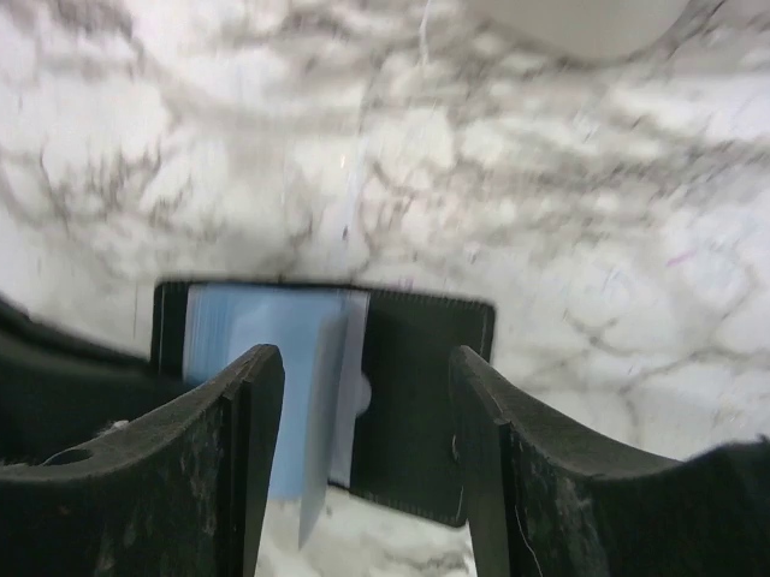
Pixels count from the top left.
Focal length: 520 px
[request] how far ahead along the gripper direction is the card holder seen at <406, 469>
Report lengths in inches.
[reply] Approximately 0.5 in.
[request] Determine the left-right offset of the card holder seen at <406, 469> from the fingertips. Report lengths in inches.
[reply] 0.7 in to the right.
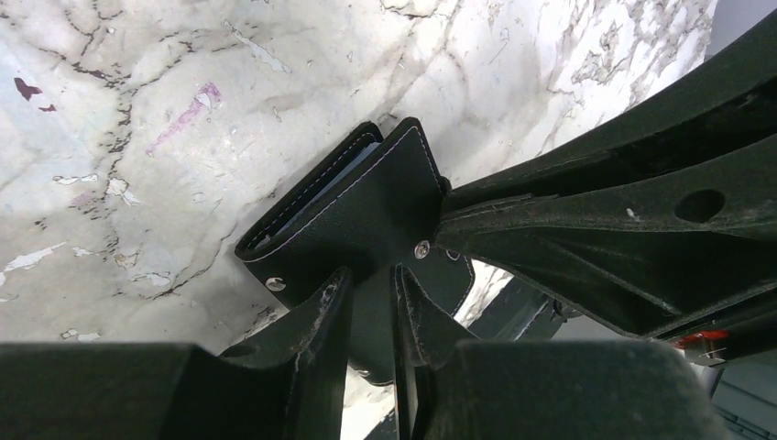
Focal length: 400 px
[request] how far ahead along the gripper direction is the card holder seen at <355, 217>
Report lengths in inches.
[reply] Approximately 0.5 in.
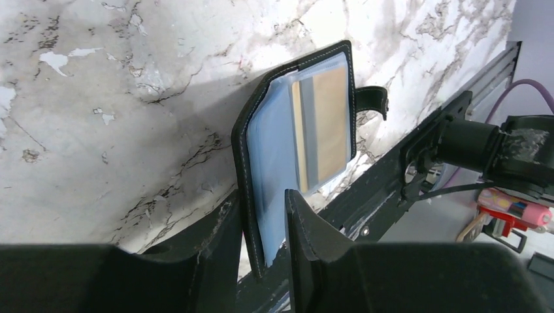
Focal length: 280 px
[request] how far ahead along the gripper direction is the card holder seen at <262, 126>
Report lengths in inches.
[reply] Approximately 1.3 in.
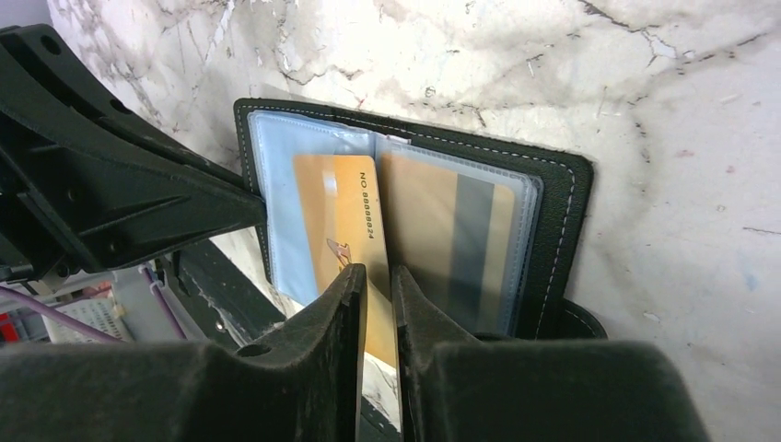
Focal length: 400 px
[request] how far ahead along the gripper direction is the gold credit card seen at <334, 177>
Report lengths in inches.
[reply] Approximately 1.2 in.
